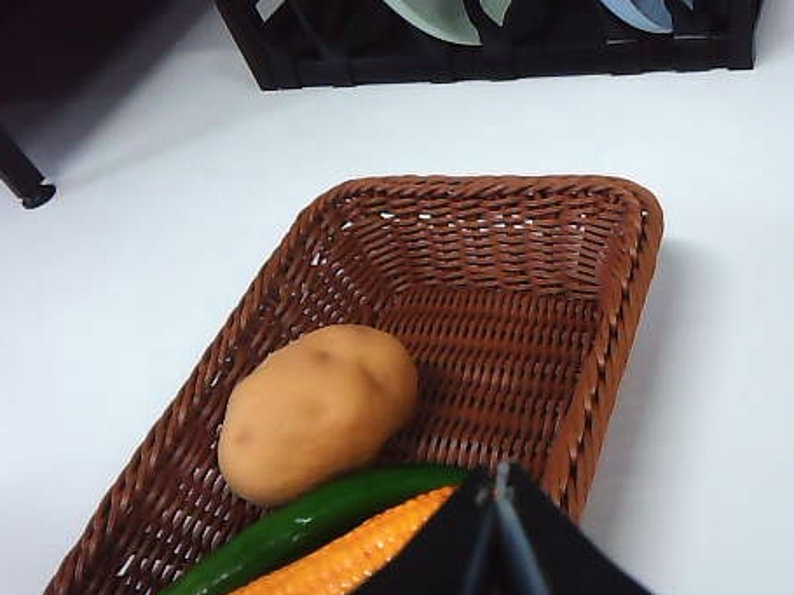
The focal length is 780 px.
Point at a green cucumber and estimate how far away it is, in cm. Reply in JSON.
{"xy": [334, 508], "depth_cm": 32.7}
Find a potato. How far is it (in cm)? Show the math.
Pixel: (314, 412)
Endpoints: (219, 457), (411, 361)
Size in pixels = sqrt((411 - 219)^2 + (457 - 361)^2) = 215 px
Physical size: about 9.2 cm
Distance = focal length * physical size / size in pixels = 780 * 9.2 / 215 = 33.4 cm
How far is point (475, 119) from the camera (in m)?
0.59
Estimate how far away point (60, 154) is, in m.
0.74
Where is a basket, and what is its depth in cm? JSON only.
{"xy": [508, 281], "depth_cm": 43.1}
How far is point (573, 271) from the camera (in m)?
0.41
